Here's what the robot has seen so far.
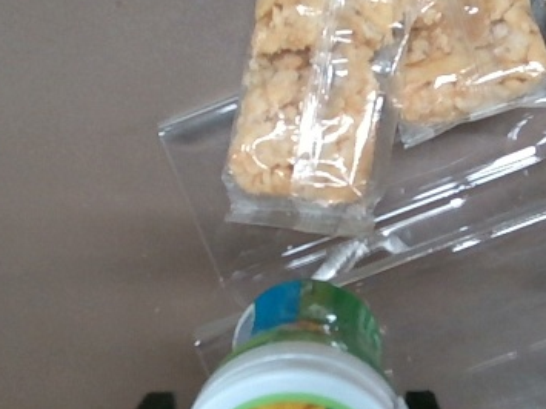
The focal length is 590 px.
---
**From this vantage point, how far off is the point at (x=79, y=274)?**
approx. 313 mm

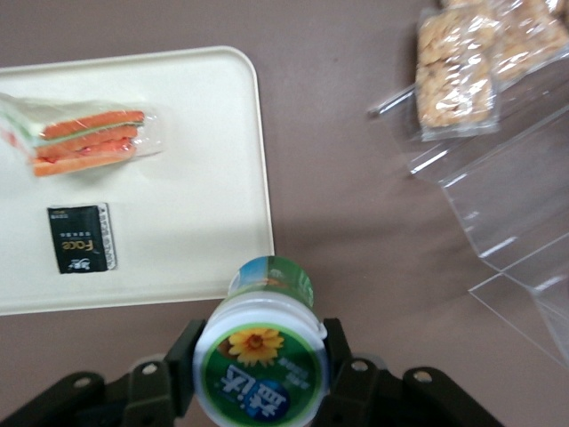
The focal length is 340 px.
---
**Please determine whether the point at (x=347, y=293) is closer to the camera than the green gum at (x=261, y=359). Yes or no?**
no

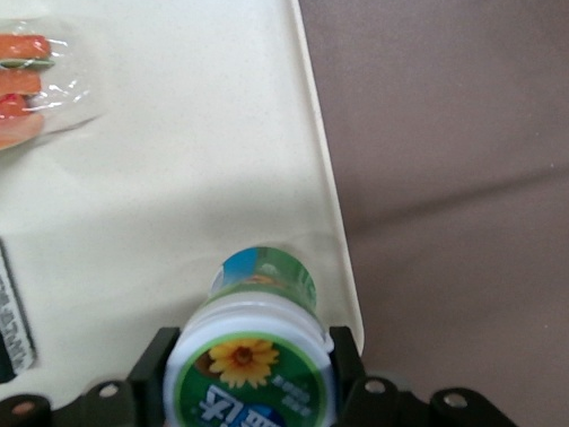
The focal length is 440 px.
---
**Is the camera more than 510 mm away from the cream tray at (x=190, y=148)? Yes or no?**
no

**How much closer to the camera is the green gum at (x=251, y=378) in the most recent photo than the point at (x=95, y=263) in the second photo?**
235 mm

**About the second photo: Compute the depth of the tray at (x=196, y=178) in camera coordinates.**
approx. 376 mm

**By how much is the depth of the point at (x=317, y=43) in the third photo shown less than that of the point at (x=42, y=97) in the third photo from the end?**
91 mm

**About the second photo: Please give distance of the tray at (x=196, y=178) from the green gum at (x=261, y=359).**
approx. 281 mm

